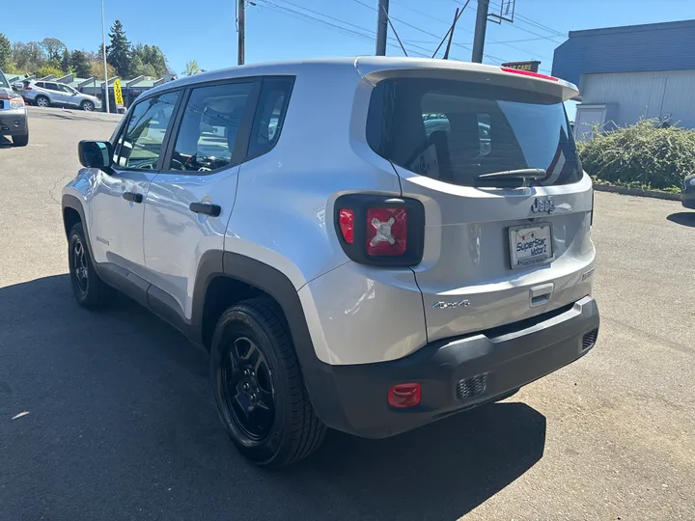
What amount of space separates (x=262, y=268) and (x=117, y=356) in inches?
80.8

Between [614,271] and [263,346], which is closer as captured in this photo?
[263,346]

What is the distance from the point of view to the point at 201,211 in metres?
2.93

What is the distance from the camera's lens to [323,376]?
2.27 metres

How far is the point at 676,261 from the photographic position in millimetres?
6836

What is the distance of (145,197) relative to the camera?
11.6 feet

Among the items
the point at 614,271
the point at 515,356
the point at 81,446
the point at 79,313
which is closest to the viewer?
the point at 515,356

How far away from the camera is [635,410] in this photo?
11.1 feet

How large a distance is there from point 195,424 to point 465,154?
2.08 m

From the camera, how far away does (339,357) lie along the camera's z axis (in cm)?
223

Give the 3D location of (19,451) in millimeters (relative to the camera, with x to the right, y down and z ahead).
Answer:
(-1666, 969, 2840)

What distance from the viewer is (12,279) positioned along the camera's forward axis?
5.55 meters

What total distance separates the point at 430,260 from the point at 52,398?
8.32 feet

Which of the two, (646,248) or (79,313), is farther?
(646,248)

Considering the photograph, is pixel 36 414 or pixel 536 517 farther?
pixel 36 414

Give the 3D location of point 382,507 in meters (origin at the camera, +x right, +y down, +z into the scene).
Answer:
(0.16, 1.12, 2.53)

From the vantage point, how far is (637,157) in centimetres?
1408

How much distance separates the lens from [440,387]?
7.25ft

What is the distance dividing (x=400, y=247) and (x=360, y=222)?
0.18 metres

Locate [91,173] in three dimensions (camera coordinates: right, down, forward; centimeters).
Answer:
(-208, -71, 452)

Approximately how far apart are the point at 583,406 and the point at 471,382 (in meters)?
1.52

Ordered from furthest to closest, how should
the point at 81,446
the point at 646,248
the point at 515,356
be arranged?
the point at 646,248
the point at 81,446
the point at 515,356

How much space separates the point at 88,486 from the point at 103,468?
0.48 feet
